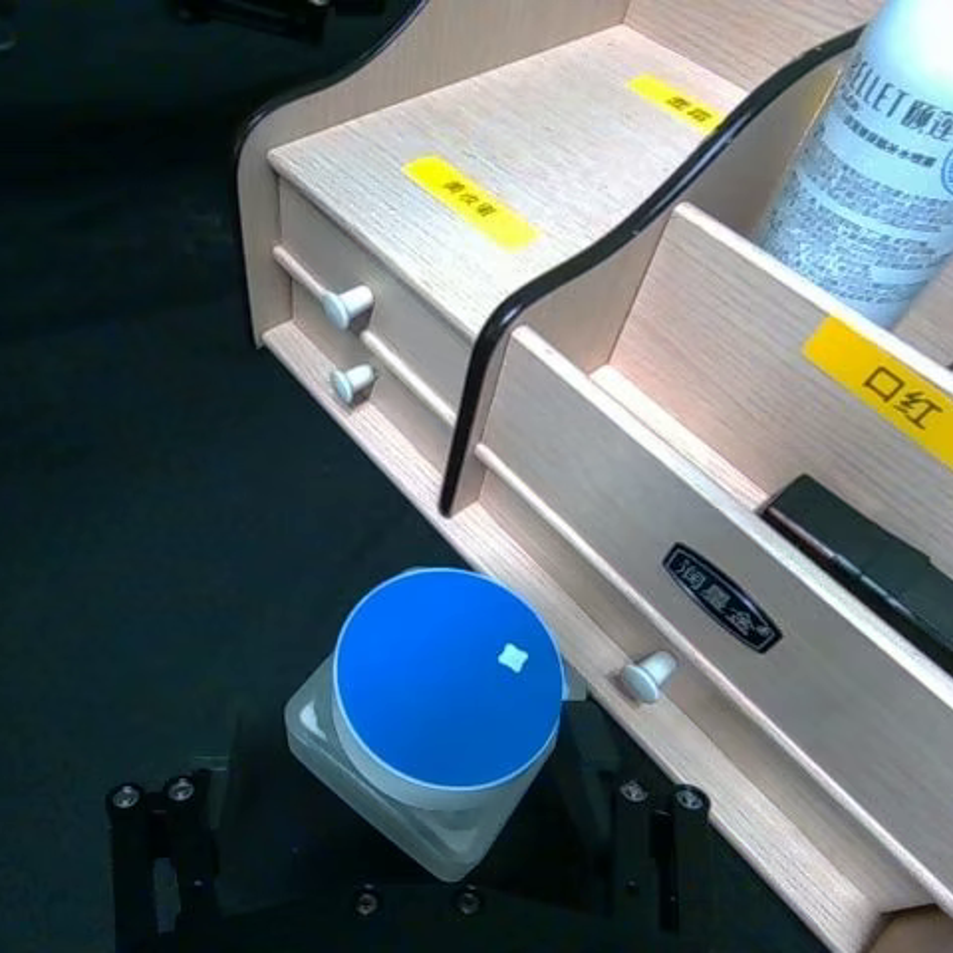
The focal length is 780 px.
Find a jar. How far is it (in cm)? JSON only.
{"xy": [447, 717], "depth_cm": 17.6}
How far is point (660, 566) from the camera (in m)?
0.19
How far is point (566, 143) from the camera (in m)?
0.26
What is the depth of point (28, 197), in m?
0.36
